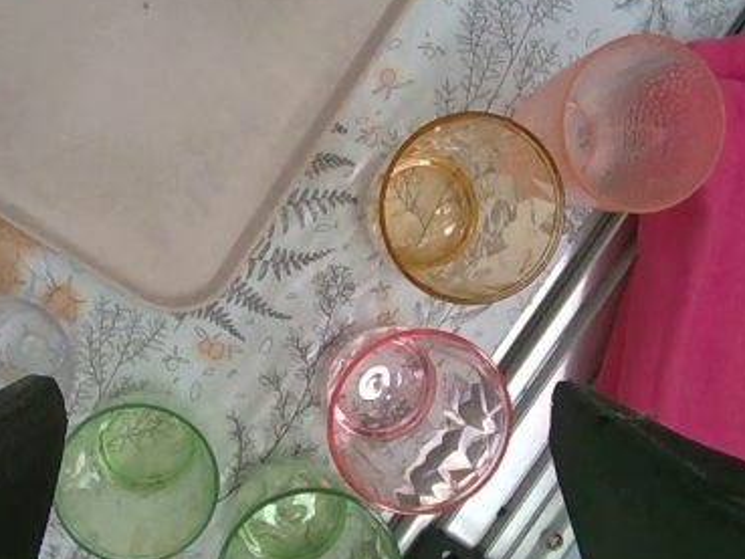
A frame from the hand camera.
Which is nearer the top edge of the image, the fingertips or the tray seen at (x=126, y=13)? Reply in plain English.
The tray seen at (x=126, y=13) is nearer the top of the image than the fingertips.

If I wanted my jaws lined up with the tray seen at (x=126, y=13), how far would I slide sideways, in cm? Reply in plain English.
The arm's lateral step to align the jaws with the tray seen at (x=126, y=13) is 9.2 cm left.

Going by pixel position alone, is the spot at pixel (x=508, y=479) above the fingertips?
No.

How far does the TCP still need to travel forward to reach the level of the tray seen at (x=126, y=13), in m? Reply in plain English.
The approach depth from the fingertips to the tray seen at (x=126, y=13) is about 0.285 m.

